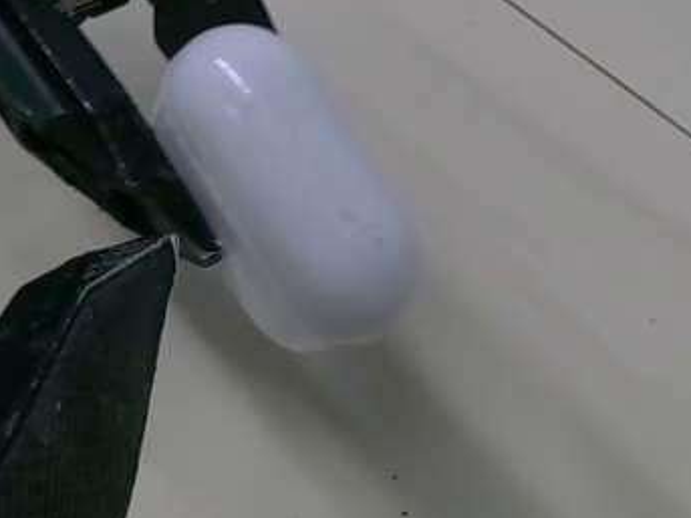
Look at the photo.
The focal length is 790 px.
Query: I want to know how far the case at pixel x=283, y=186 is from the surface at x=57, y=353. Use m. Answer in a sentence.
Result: It comes to 0.050 m.
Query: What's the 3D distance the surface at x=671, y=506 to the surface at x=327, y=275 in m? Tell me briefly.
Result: ~0.135 m
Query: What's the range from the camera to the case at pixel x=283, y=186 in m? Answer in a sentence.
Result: It's roughly 0.114 m from the lens.
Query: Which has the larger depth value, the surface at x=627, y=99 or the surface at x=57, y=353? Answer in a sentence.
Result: The surface at x=627, y=99, it's more distant.
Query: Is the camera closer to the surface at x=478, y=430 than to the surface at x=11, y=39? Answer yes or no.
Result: no
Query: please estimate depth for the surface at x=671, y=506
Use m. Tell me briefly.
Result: 0.198 m from the camera.
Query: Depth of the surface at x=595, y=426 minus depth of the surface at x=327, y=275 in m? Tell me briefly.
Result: 0.103 m more distance.
